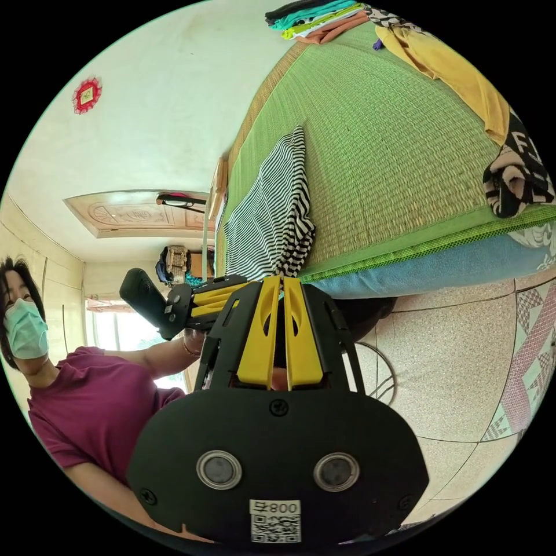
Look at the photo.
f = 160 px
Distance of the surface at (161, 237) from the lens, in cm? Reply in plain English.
The surface at (161, 237) has a depth from the camera of 209 centimeters.
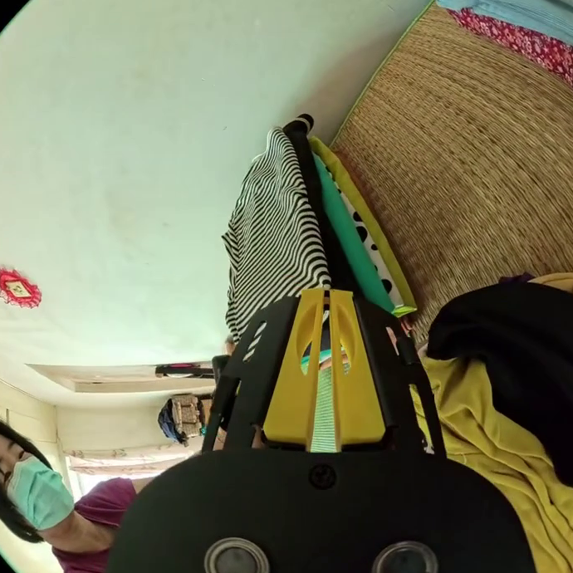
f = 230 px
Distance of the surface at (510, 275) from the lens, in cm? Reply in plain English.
The surface at (510, 275) has a depth from the camera of 14 centimeters.
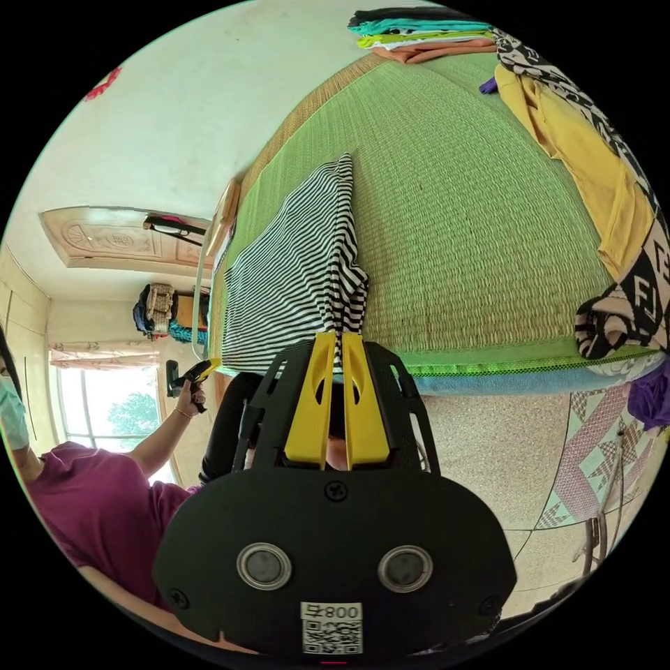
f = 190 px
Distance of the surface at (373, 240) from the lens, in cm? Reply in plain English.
The surface at (373, 240) has a depth from the camera of 24 centimeters.
